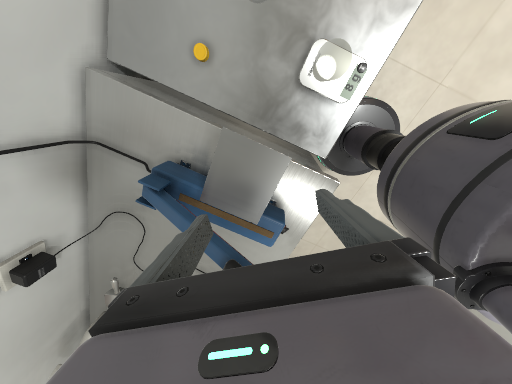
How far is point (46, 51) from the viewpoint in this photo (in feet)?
1.05

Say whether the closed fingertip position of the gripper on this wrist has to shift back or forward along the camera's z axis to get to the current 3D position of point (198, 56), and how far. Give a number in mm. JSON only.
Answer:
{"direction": "forward", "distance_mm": 200}

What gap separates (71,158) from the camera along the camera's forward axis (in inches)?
17.45

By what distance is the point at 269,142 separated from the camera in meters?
0.49

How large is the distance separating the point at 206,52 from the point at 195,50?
2.4cm

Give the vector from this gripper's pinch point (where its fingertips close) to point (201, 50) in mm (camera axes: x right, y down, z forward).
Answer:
(-121, -319, 195)

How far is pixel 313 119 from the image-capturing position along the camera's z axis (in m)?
0.42

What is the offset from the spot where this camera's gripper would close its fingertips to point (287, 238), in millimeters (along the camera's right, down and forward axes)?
(83, 110, 325)

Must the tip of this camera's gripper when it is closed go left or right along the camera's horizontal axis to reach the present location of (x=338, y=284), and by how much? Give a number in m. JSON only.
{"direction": "right", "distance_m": 0.019}

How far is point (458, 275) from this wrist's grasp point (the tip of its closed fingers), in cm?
30.6

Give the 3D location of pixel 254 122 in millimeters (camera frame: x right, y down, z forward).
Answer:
(-4, -169, 438)

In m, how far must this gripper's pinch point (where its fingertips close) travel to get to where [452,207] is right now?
0.30

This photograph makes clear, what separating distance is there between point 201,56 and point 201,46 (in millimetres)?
17

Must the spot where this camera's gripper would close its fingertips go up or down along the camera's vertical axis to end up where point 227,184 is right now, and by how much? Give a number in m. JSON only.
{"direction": "up", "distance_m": 0.037}

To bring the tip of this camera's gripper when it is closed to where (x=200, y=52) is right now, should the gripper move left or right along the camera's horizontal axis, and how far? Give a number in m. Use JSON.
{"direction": "left", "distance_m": 0.124}

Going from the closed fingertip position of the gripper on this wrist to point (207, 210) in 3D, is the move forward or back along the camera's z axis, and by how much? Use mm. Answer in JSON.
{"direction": "forward", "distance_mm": 223}

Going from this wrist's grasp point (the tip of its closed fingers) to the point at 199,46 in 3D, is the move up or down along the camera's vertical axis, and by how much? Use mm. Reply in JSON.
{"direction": "up", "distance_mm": 326}

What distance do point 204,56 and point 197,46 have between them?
2.2 cm

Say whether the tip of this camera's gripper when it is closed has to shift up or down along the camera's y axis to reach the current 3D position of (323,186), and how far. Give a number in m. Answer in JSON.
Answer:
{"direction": "up", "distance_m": 0.035}

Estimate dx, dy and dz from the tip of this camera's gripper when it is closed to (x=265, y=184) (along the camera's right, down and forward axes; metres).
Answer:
(0.013, -0.037, 0.180)
